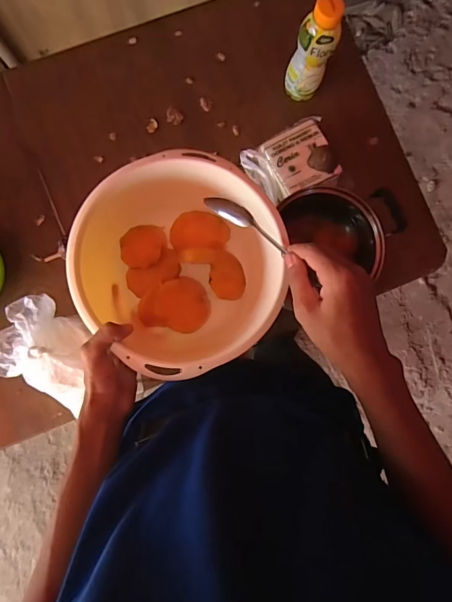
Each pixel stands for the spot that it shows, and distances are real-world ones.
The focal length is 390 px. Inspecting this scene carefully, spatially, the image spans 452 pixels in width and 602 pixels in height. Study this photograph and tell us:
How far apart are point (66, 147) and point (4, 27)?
0.723 metres

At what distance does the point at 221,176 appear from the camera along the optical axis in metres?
0.459

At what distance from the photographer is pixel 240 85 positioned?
70.3cm

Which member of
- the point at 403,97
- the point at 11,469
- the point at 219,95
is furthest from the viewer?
the point at 403,97

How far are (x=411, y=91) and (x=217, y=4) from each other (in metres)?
1.113

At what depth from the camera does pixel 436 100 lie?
1.515 meters

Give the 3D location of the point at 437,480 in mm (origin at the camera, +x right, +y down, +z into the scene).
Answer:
(179, 152, 331)

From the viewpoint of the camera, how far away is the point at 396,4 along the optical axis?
1556mm

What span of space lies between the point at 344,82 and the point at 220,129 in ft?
0.761

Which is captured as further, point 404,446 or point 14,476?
point 14,476

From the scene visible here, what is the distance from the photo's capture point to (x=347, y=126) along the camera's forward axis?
0.694 m

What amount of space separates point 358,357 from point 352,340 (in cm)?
1.6

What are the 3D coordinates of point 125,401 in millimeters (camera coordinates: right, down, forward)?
(-111, 111, 434)

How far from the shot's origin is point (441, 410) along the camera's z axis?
136.5cm

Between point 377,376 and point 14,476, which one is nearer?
point 377,376

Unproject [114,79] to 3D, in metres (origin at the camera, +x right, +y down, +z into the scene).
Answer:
(-0.195, -0.387, 0.684)

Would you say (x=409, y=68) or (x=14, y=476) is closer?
(x=14, y=476)

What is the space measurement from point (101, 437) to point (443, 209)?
5.009 ft

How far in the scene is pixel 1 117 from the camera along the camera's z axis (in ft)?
2.202

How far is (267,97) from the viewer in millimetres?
699

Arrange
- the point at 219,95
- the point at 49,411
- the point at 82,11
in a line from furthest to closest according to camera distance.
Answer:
the point at 82,11 → the point at 219,95 → the point at 49,411

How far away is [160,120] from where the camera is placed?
68.6 centimetres

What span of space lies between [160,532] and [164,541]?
0.013 meters
